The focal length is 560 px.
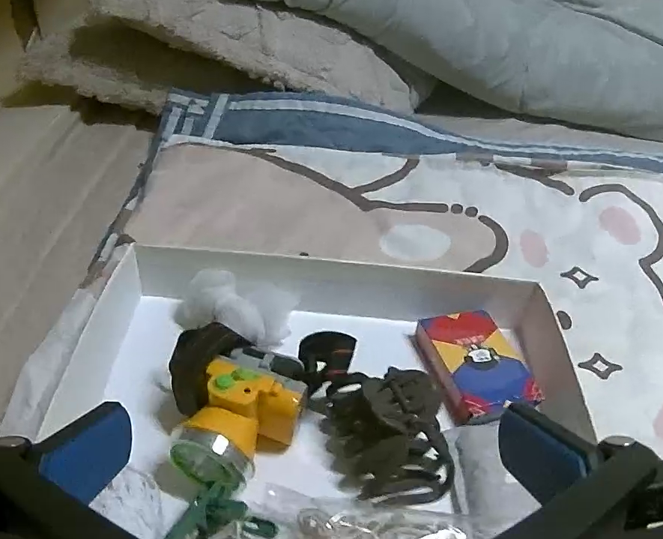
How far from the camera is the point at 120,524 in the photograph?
24.2 centimetres

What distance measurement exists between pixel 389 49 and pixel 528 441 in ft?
2.143

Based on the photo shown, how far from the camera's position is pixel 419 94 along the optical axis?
0.738m

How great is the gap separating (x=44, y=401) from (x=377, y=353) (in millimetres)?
236

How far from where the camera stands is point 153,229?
0.465 m

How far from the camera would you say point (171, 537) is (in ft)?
0.854

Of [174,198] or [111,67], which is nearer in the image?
[174,198]

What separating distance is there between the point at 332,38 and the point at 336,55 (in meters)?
0.025

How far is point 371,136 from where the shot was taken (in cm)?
61.2

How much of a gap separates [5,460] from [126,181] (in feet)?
1.799

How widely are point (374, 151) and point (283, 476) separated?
0.388 meters

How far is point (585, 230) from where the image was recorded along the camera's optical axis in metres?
0.518

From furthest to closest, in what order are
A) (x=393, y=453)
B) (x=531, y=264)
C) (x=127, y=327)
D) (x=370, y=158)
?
(x=370, y=158)
(x=531, y=264)
(x=127, y=327)
(x=393, y=453)

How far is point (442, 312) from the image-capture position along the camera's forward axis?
432mm

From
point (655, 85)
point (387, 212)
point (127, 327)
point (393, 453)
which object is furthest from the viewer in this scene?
point (655, 85)

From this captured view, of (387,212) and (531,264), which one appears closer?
(531,264)

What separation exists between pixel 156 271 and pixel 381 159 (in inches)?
11.09

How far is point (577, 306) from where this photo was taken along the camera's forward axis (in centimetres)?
45.5

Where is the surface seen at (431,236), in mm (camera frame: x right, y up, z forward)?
(93, 30, 514)

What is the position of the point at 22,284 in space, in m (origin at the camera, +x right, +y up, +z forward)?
(-0.276, -0.013, 0.449)

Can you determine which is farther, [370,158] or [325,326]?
[370,158]

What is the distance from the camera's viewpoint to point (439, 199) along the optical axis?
550 mm

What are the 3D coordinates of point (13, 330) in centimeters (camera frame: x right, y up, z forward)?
(-26.2, -5.0, 40.9)
